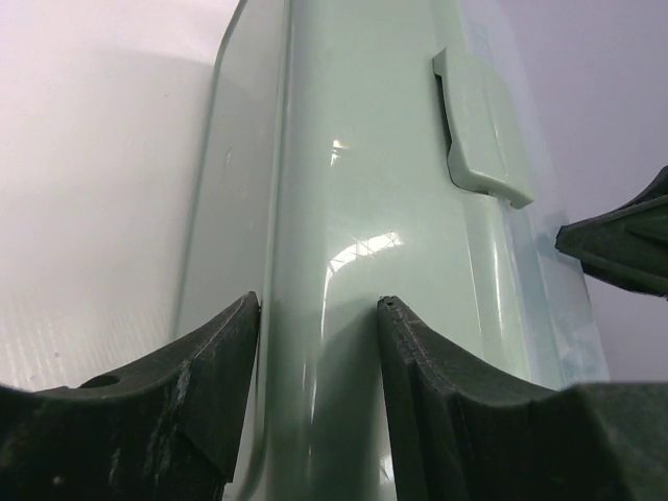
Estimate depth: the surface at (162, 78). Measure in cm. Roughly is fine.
~36 centimeters
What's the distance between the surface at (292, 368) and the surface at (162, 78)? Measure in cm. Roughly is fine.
~33 centimeters
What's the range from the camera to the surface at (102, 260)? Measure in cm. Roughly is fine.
~28 centimeters
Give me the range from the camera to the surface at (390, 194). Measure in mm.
~165 millimeters
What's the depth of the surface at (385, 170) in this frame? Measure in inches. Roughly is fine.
~7 inches
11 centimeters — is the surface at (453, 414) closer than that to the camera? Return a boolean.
true
